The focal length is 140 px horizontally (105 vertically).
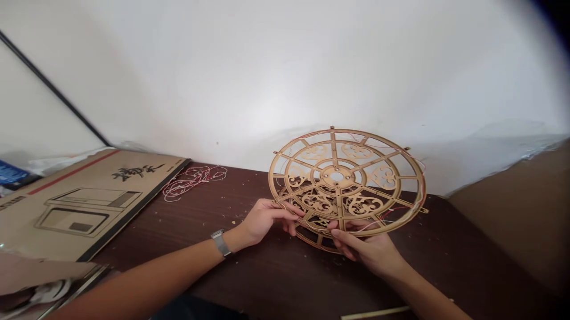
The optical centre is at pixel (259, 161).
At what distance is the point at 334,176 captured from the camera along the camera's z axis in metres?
0.28

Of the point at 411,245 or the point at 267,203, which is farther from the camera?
the point at 411,245

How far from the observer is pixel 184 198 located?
41.2 centimetres

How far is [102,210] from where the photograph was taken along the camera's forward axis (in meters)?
0.36

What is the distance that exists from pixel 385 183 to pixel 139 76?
68.4 cm

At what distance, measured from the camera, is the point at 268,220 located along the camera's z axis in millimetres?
252

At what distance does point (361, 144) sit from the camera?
280mm

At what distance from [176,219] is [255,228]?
22.5 centimetres

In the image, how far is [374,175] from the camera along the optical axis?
25.9cm

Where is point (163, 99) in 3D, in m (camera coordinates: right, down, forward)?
(-0.287, -0.246, 0.428)

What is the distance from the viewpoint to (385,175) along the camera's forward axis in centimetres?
25.5

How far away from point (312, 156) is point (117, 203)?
521 mm

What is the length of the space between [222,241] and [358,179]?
28.6cm

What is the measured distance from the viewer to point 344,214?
0.25 metres

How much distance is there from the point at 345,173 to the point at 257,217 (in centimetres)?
19.6

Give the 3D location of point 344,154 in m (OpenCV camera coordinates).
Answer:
(0.164, -0.018, 0.280)

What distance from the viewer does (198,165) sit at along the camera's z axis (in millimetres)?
549

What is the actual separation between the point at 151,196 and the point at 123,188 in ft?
0.29

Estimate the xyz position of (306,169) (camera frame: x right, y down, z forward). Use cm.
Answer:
(9.4, 2.1, 29.0)
